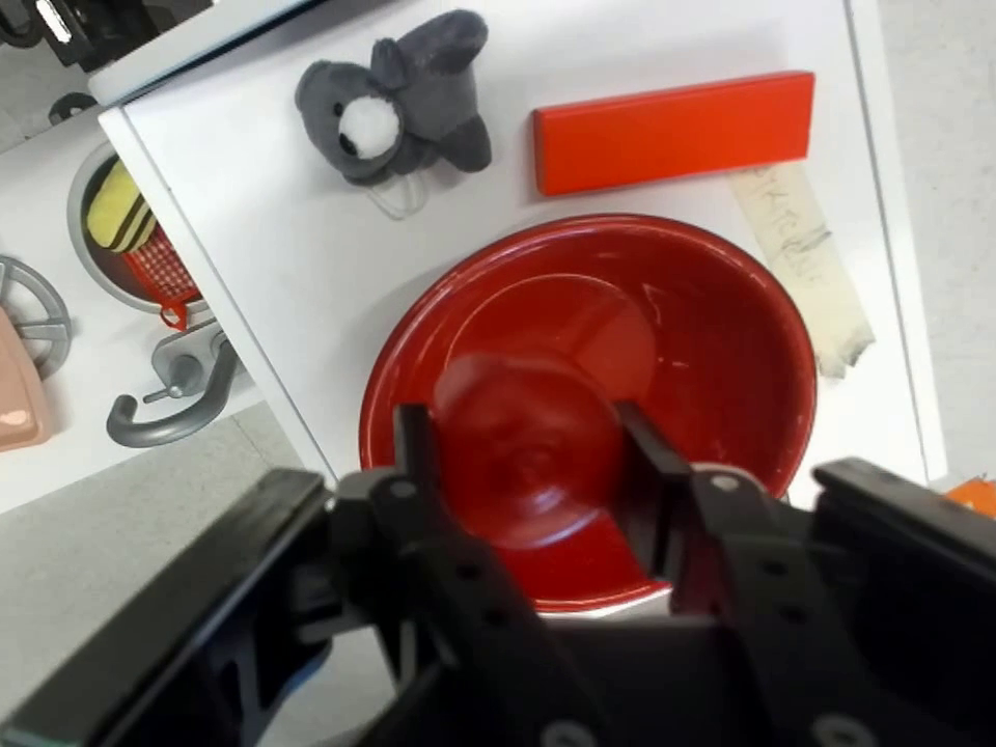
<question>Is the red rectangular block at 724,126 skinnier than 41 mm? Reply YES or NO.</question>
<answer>YES</answer>
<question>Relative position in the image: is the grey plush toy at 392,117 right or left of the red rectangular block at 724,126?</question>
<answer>left</answer>
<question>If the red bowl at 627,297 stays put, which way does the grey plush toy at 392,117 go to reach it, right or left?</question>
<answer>right</answer>
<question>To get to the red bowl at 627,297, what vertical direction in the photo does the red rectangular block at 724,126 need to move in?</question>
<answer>down</answer>
